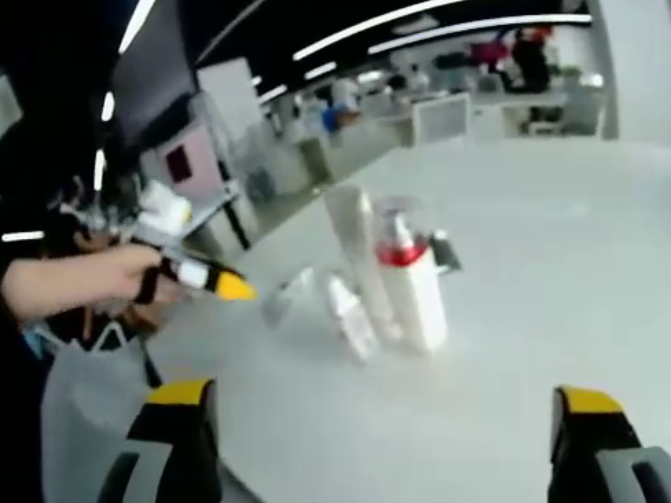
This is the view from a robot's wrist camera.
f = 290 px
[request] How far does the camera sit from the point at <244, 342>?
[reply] Around 0.420 m
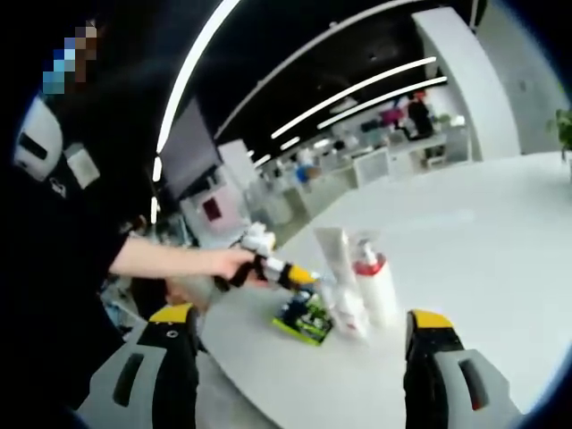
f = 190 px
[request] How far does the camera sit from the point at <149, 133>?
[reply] Around 2.076 m
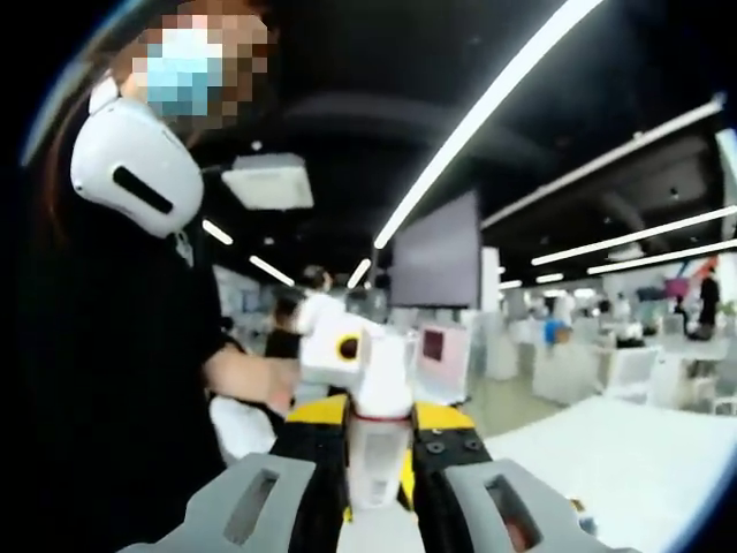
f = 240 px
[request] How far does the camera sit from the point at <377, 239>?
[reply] Around 4.560 m
